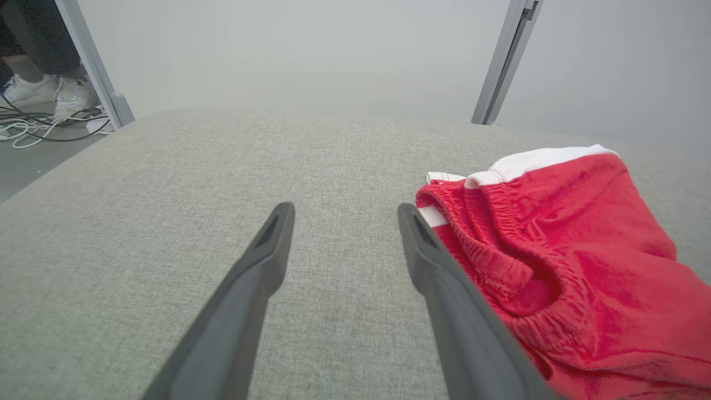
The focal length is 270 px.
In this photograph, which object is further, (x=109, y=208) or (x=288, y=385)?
(x=109, y=208)

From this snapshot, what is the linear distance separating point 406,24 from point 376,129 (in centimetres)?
36.4

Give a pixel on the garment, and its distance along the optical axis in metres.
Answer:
(572, 261), 0.147 metres

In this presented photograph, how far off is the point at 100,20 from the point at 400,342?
96.6 cm

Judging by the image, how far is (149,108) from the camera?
31.56 inches

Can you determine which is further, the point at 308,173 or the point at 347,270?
the point at 308,173

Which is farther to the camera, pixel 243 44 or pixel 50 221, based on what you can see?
pixel 243 44

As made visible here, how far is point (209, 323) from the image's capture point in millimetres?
60

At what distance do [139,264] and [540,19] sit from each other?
2.503ft

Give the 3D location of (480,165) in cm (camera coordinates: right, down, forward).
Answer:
(12.8, -2.6, 28.2)

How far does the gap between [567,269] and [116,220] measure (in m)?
0.309

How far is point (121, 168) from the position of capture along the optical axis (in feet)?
0.910

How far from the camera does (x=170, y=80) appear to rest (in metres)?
0.730

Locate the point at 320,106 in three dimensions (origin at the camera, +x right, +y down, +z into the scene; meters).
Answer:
(-0.092, -0.221, 0.717)

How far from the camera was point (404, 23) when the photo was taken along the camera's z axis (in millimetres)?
577

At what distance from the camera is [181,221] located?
0.704ft

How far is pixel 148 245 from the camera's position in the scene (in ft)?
0.643

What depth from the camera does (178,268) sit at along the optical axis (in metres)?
0.181
